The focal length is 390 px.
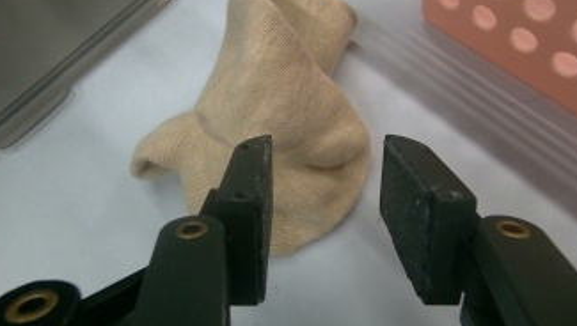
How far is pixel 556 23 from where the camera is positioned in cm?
10.7

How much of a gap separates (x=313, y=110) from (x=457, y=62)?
69 mm

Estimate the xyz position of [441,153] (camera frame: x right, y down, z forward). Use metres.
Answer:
(0.055, -0.004, 0.138)

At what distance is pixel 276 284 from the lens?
13.5 cm

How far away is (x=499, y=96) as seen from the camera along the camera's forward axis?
140mm

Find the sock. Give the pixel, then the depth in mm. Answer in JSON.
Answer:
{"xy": [277, 128], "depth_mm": 116}

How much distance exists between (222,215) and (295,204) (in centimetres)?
6.2

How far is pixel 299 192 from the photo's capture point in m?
0.131

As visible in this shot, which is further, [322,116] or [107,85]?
[107,85]

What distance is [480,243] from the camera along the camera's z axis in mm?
68

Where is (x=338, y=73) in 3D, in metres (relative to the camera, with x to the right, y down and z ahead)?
(0.021, -0.038, 0.160)

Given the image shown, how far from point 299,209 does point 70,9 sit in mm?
176

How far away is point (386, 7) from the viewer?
0.166 metres

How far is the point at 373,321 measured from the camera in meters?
0.123

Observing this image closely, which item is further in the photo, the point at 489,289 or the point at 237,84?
the point at 237,84

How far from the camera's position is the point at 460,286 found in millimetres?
72

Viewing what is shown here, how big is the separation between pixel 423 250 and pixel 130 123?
0.472 feet

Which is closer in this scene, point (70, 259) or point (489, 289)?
point (489, 289)
